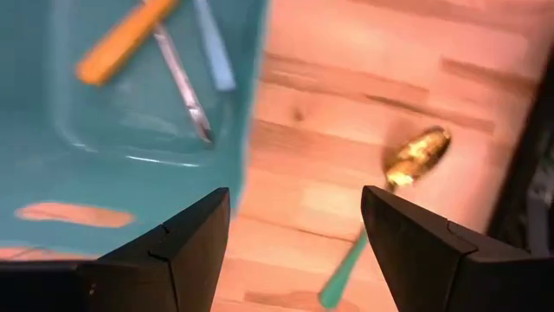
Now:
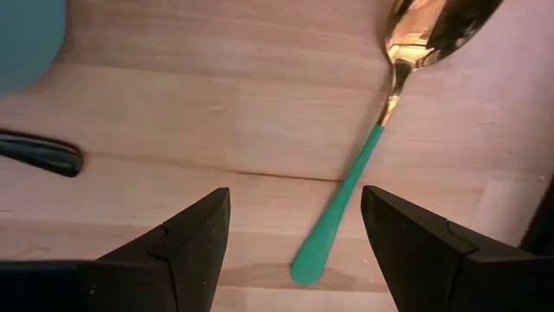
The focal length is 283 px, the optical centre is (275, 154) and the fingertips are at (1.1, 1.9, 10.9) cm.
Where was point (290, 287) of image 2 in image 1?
[318, 309]
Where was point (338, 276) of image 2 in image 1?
[349, 304]
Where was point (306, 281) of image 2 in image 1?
[329, 305]
